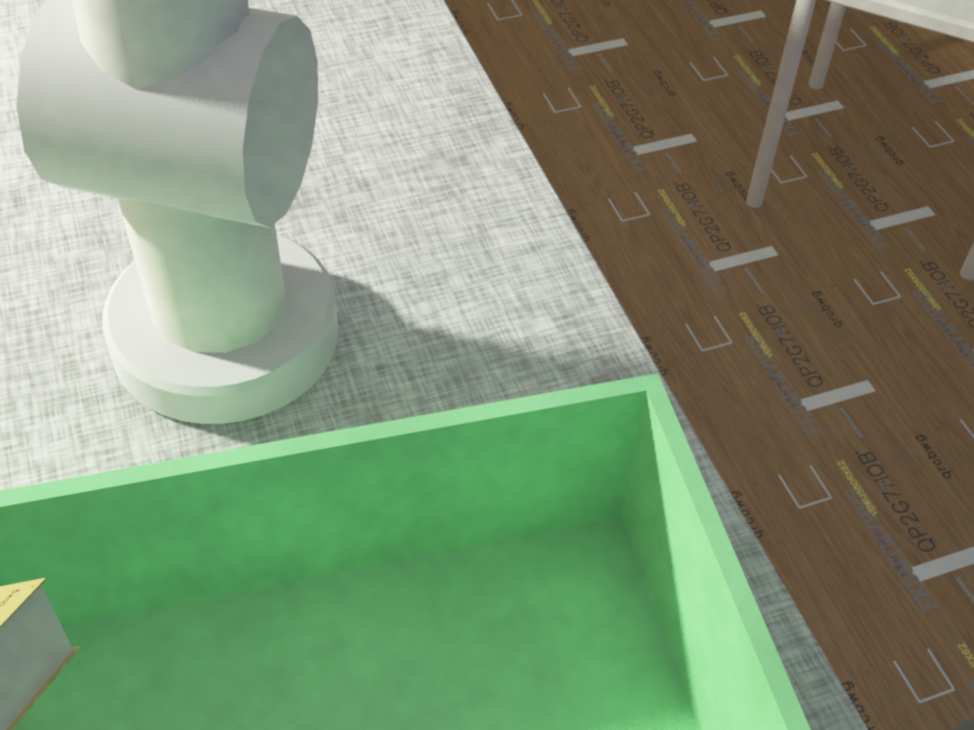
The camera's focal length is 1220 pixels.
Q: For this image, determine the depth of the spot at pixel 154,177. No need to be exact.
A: 0.6 m.
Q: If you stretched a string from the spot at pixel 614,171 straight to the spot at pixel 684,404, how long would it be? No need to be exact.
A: 0.5 m.
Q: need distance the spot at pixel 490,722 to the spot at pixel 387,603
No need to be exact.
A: 0.1 m.
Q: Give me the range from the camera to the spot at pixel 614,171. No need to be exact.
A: 2.2 m.
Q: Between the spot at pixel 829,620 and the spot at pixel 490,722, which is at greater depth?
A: The spot at pixel 829,620.
